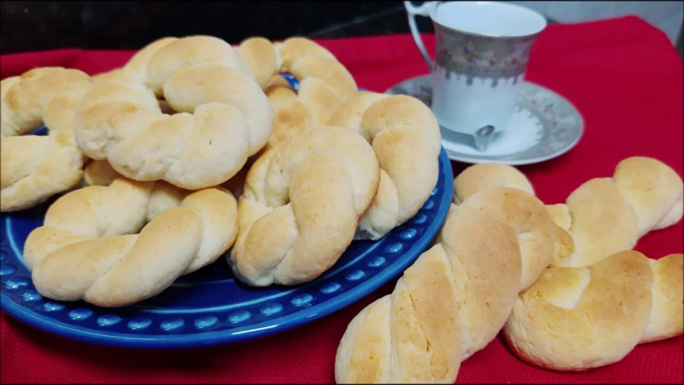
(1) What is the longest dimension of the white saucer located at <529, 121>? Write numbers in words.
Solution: one hundred twenty-three millimetres
